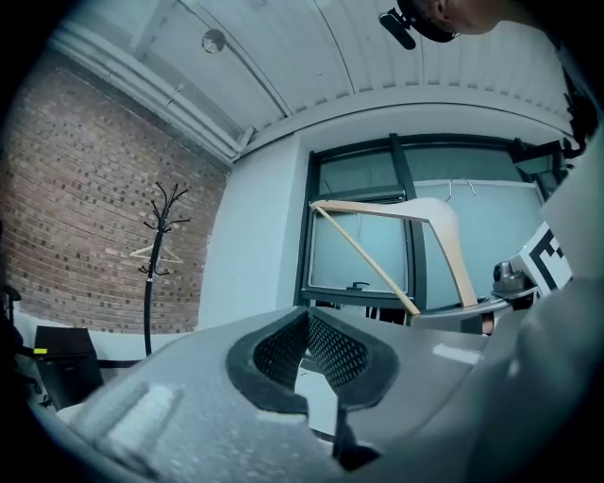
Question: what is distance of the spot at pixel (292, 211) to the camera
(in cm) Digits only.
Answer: 111.2

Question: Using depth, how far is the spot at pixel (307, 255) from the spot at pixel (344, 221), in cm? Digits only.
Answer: 43.5

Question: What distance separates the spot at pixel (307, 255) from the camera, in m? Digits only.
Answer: 1.178

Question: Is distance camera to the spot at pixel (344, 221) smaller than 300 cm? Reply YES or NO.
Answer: YES

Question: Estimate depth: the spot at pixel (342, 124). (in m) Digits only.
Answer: 1.075

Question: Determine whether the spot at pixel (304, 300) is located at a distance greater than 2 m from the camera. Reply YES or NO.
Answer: NO

